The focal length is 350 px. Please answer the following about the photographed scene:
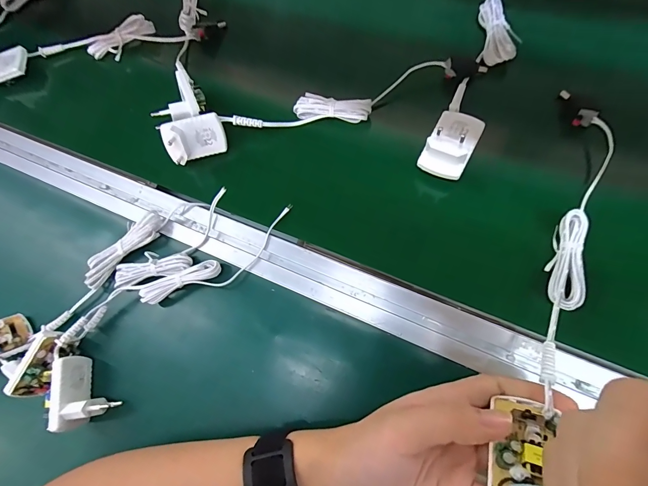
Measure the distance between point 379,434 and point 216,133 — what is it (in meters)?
0.309

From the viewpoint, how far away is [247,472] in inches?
8.68

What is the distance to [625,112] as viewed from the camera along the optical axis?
444mm

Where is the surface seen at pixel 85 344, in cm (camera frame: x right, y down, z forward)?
(-23.5, 9.9, 32.6)

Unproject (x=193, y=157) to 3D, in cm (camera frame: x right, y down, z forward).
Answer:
(-13.7, -8.8, 36.3)

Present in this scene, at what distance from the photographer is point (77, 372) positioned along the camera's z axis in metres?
0.295

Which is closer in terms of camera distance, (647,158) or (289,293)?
(289,293)

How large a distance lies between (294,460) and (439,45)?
506 millimetres

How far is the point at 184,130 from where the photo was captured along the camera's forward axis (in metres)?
0.348

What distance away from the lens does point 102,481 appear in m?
0.236

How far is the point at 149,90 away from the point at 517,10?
0.481 m

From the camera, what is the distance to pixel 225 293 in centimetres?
32.6

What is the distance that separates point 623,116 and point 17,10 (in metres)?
0.817

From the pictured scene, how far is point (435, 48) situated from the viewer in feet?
1.587

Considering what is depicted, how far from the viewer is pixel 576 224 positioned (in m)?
0.285

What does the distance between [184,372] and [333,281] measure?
6.61 inches

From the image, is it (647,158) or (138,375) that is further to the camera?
(647,158)

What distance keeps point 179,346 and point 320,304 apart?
14.5 cm

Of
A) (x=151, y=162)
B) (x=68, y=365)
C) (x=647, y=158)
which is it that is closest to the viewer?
(x=68, y=365)

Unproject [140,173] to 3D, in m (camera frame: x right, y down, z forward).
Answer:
(-0.347, -0.129, 0.646)

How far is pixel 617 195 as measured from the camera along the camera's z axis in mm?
445

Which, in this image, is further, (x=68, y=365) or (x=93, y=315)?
(x=93, y=315)

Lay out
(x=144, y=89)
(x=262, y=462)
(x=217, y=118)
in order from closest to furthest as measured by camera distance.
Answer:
(x=262, y=462) → (x=217, y=118) → (x=144, y=89)
